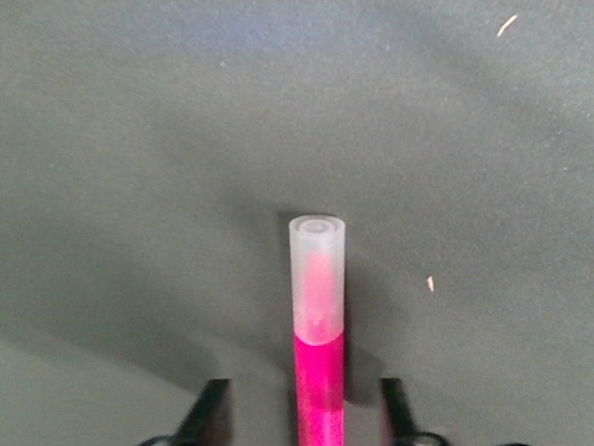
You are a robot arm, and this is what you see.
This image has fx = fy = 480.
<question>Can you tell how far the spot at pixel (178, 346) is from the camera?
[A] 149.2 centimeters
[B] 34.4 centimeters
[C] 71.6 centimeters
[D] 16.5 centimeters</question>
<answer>D</answer>
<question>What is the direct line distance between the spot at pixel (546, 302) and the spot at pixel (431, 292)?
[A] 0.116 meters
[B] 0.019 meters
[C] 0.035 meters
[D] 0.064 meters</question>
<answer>C</answer>
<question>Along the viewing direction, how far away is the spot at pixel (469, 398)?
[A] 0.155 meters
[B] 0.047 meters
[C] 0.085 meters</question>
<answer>A</answer>
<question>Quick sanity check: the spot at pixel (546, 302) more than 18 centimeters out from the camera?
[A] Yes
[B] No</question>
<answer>B</answer>
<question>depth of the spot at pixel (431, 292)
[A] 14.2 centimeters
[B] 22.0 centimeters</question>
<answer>A</answer>
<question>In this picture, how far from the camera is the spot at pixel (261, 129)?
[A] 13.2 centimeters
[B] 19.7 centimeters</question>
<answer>A</answer>
